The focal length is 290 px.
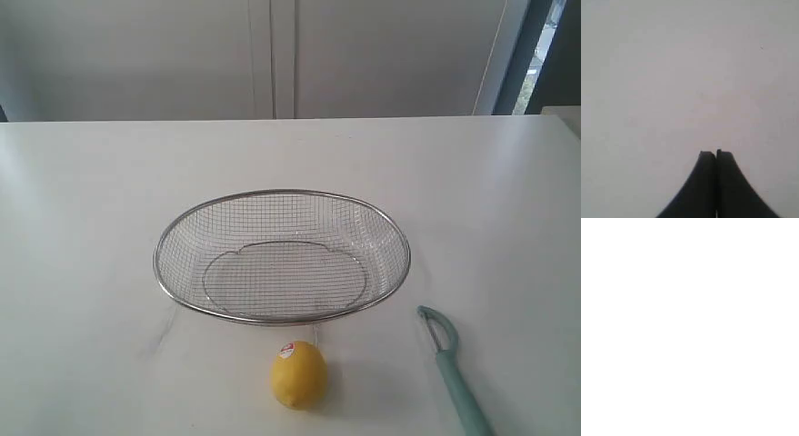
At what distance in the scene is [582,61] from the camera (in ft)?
1.463

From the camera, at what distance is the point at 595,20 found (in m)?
0.551

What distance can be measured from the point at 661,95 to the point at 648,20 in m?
0.217

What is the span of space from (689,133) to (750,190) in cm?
22.1

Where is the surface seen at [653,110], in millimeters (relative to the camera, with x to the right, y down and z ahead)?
(-43, 1, 343)

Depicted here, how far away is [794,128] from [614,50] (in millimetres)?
301

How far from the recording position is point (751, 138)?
29.0cm

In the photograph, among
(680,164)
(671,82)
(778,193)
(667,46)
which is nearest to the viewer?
(778,193)

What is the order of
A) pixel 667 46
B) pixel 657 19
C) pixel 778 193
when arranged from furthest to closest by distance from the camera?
pixel 657 19 > pixel 667 46 > pixel 778 193

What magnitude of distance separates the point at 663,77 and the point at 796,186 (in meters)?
0.220

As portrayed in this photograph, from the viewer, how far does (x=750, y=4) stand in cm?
50.8

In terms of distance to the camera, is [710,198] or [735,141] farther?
[735,141]

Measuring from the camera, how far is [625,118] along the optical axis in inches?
13.34

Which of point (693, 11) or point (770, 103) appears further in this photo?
point (693, 11)

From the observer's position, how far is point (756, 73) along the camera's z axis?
364mm

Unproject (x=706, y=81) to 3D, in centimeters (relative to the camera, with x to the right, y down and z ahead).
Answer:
(2.2, -3.6, 36.8)

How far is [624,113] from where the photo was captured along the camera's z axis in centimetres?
34.6

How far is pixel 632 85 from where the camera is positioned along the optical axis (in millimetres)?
385

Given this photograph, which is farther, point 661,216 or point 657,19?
point 657,19

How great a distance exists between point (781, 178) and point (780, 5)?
1.129ft

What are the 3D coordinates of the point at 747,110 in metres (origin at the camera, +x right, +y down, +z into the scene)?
(0.065, 0.001, 0.319)

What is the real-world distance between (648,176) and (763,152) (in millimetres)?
111

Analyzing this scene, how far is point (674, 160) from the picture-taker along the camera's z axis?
0.932ft
